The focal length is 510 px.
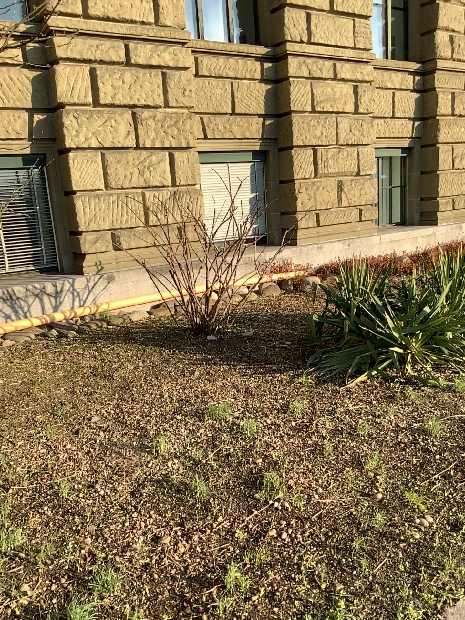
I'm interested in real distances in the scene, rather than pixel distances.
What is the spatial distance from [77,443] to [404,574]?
194 centimetres

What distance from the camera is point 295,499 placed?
2.48 metres

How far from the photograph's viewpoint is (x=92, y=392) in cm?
382

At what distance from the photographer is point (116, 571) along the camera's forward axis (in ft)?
6.72

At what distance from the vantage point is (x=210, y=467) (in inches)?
109

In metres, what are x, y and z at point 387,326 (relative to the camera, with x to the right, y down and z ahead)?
(1.27, 0.19, 4.18)

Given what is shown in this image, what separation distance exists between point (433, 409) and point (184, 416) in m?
1.61

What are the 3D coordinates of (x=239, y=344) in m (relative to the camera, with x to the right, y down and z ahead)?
(0.08, 0.38, 4.82)

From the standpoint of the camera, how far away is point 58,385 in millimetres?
3924

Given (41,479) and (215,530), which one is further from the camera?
(41,479)

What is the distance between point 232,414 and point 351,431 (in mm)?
777

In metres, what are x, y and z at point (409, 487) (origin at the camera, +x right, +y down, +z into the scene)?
(0.88, 0.91, 2.55)

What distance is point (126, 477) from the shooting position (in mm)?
2725

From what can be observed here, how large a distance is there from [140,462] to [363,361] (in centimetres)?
202

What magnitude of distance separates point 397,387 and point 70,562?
243 cm

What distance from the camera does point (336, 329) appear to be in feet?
14.8

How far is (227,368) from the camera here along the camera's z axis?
13.9 feet

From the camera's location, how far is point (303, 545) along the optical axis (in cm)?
217

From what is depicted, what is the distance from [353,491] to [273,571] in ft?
2.22
